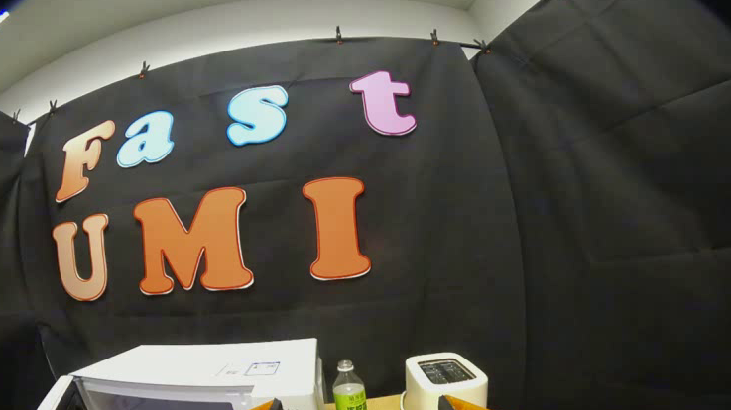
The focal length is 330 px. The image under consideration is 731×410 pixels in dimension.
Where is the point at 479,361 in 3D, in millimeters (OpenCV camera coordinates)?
(334, 490, 754)

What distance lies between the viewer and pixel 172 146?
836mm

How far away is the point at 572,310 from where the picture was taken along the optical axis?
673 mm

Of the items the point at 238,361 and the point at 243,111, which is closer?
the point at 238,361

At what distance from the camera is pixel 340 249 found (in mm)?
804

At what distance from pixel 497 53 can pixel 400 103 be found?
506 millimetres

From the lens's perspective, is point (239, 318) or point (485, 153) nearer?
point (239, 318)

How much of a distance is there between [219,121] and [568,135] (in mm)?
1007

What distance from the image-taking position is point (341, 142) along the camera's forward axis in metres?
0.890

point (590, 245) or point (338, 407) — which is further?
point (590, 245)

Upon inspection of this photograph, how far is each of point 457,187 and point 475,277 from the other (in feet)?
0.970

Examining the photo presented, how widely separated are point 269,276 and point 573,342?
33.28 inches

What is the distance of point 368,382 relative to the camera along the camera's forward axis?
0.710 m

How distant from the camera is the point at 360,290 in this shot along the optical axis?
77.9cm

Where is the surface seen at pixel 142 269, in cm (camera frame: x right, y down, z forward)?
(-63.7, 17.8, 72.4)

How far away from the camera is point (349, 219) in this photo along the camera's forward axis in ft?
2.718

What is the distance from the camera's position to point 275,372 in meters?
0.353

